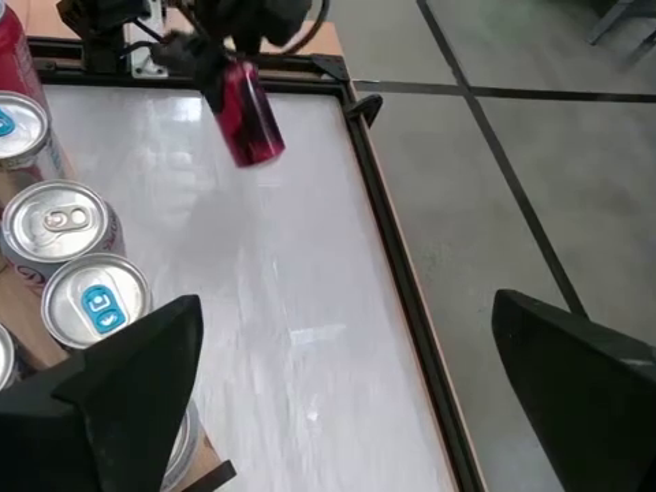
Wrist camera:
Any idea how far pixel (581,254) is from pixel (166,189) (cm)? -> 193.3 centimetres
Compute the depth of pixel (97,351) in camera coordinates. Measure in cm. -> 7.0 centimetres
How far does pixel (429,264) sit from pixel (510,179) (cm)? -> 69.4 centimetres
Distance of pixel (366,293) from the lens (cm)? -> 58.9 centimetres
